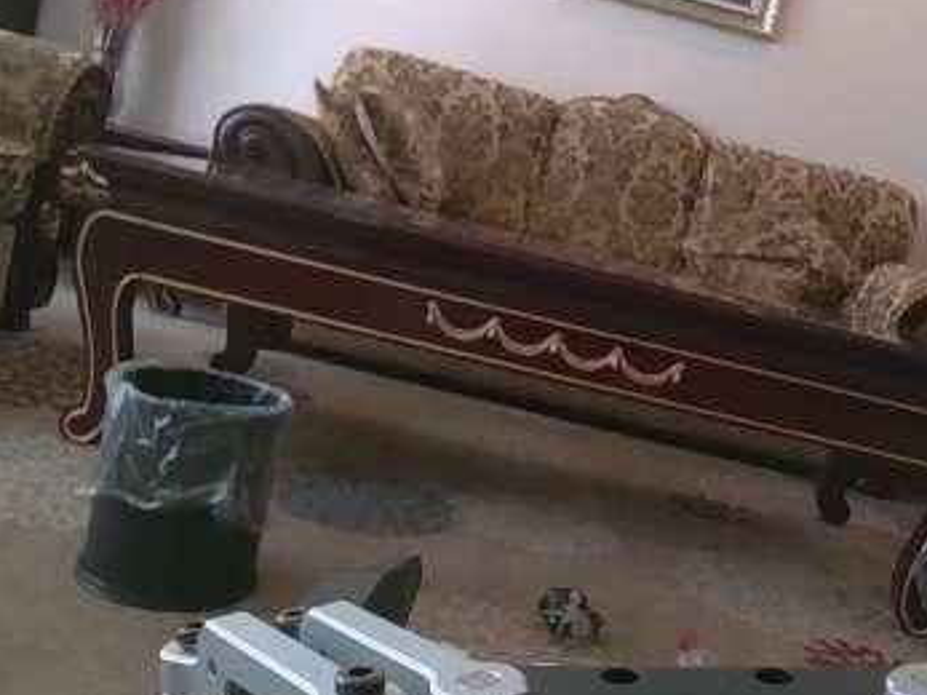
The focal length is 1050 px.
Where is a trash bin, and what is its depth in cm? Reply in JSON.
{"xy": [191, 434], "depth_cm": 125.0}
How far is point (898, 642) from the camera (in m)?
1.82
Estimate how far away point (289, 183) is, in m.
2.13
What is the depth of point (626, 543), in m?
2.00
